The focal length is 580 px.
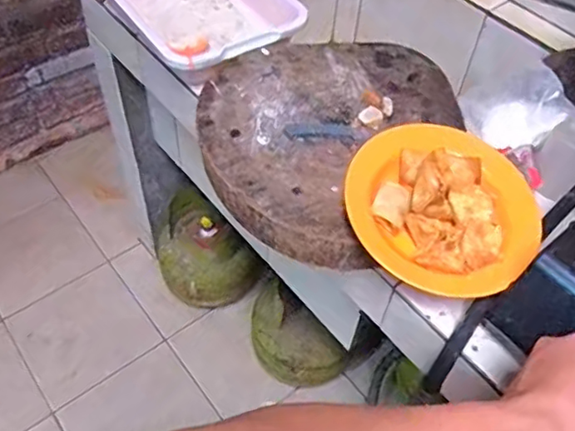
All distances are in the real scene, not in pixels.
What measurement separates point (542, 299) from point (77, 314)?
3.937 ft

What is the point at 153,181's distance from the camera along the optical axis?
134.0cm

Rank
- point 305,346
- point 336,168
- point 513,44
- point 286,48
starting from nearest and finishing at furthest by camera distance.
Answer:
point 336,168 < point 286,48 < point 513,44 < point 305,346

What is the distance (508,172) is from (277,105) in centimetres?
30.1

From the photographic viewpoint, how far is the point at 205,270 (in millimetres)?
1376

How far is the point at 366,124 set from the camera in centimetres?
73.9

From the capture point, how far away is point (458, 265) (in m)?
0.590

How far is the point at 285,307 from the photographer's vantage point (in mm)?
1232

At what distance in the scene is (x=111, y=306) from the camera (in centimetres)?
147.4

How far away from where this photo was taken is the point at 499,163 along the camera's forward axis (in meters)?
0.685

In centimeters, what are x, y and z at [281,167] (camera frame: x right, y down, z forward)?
(-0.7, -5.8, 69.3)

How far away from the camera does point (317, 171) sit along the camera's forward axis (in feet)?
2.281

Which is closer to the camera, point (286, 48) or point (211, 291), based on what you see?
point (286, 48)

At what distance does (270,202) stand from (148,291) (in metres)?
0.928

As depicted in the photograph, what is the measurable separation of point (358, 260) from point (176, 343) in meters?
0.908

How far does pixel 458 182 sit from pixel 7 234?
1.373m

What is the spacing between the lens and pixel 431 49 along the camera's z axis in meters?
1.117

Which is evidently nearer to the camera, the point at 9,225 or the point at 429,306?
the point at 429,306

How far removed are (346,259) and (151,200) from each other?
82.3 cm

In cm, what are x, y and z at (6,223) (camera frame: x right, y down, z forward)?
(-79.7, 2.2, 163.4)

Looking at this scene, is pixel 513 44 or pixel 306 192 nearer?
pixel 306 192

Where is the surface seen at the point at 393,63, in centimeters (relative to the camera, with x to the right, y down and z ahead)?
(15.2, -21.8, 82.7)

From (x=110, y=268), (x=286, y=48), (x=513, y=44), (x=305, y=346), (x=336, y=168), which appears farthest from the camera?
(x=110, y=268)
